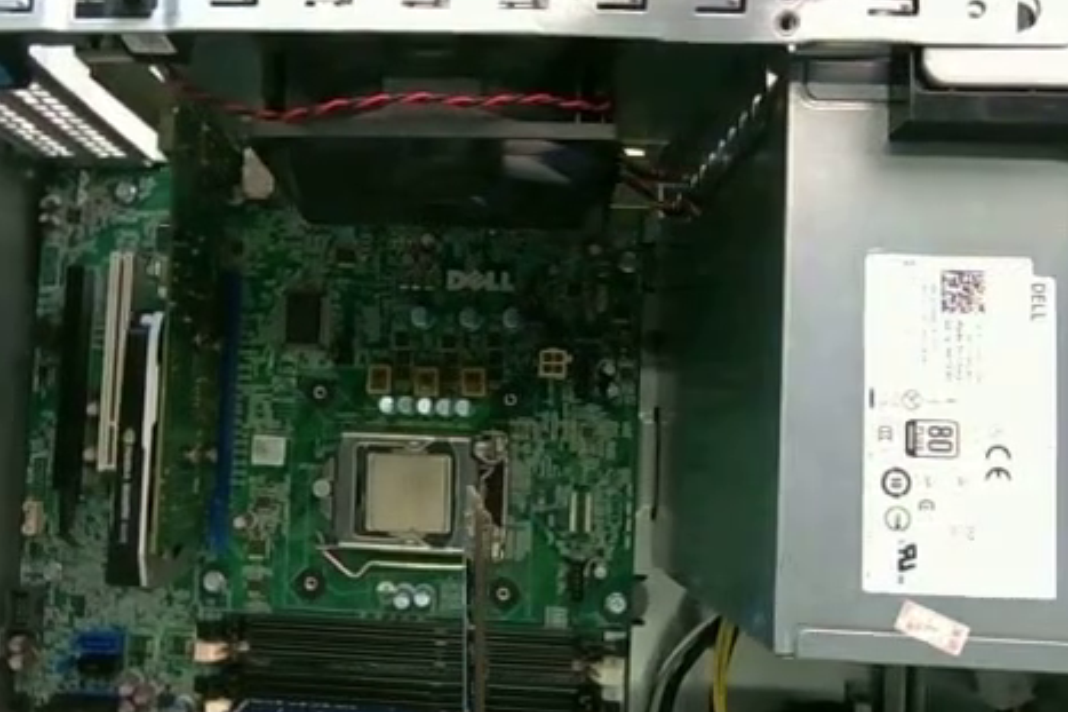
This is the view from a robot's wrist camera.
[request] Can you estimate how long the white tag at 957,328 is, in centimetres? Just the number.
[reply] 7.7
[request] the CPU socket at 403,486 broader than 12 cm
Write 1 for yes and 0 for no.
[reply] 0
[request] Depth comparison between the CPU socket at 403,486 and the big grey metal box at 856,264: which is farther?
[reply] CPU socket
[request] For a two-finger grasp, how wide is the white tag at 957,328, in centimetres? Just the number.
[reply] 4.2
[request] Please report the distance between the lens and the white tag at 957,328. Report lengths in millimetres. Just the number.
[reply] 207
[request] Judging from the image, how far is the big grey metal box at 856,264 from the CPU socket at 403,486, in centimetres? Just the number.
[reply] 18.8
